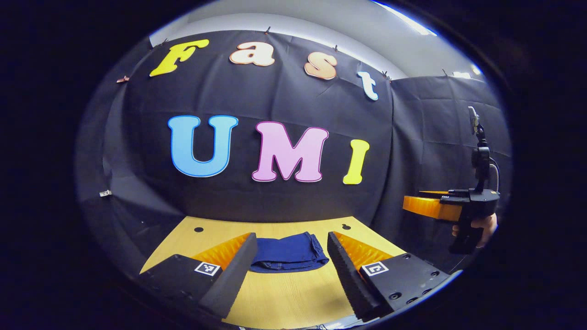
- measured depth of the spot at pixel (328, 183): 791 millimeters.
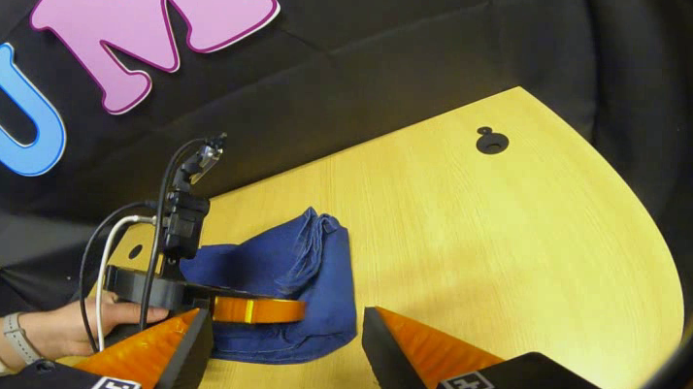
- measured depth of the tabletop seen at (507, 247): 326 millimeters.
